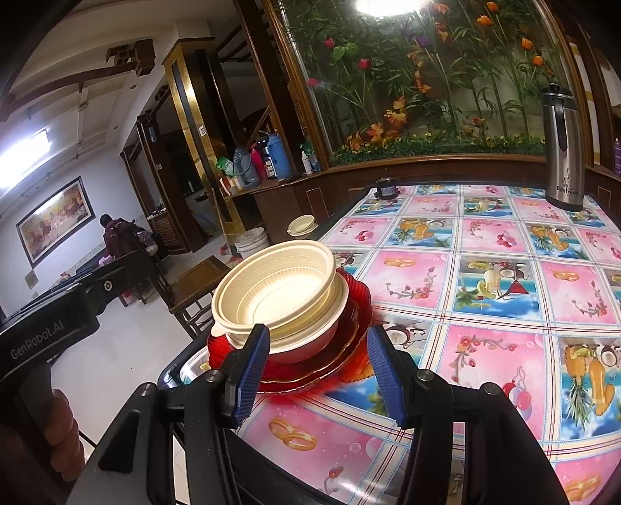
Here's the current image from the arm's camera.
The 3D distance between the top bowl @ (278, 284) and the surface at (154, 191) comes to 4.79 meters.
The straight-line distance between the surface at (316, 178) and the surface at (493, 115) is 1.23 meters.
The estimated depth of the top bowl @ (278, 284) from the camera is 0.30 meters.
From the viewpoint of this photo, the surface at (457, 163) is 1.05 meters away.
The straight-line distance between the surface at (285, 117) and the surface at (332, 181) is 0.61 meters.
